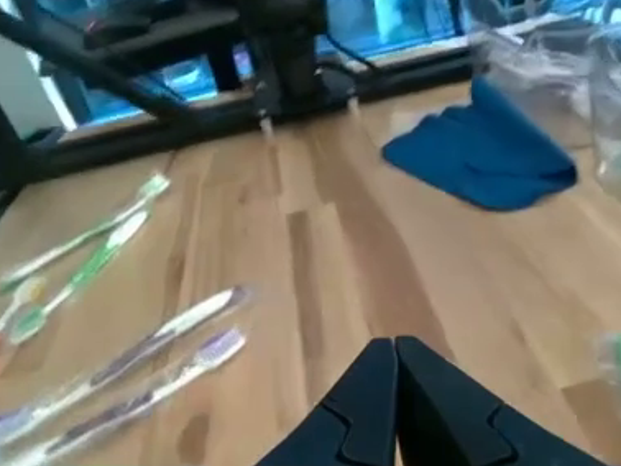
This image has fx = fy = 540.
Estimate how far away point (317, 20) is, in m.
0.587
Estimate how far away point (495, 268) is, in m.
0.364
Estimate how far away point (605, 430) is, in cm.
25.3
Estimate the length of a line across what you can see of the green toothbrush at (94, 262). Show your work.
Physical size ≈ 16.6 cm
Edges: (10, 342), (147, 213)
Apparent size = √((147 − 10)² + (342 − 213)²) = 188 px
